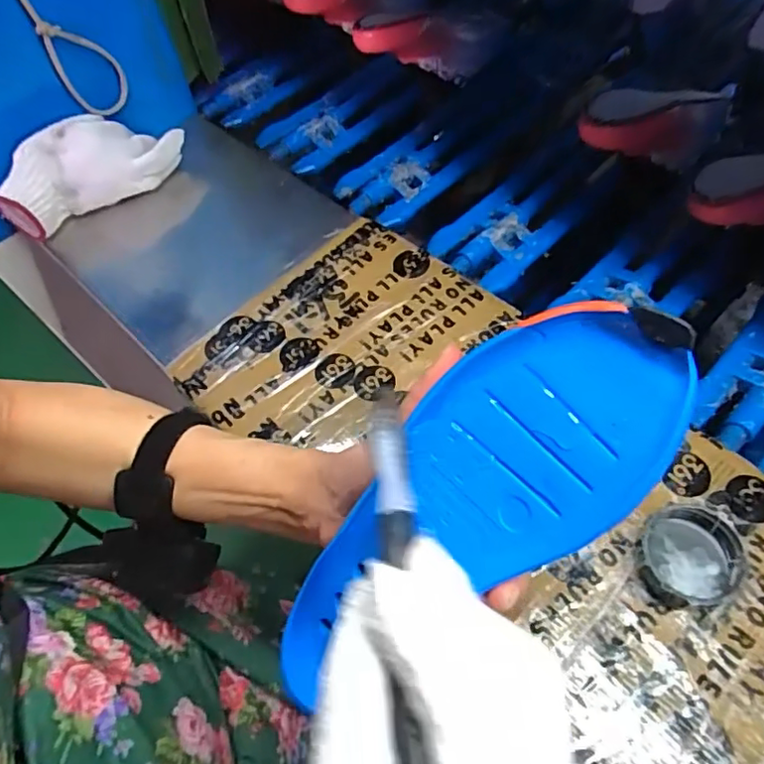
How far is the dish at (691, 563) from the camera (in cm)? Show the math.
Edge pixels: (637, 557), (744, 557)
Physical size ≈ 6.9 cm
Apparent size = 744 - 637 = 107 px
Focal length ≈ 590 px
Depth = focal length · physical size / apparent size = 590 · 6.9 / 107 = 38.0 cm
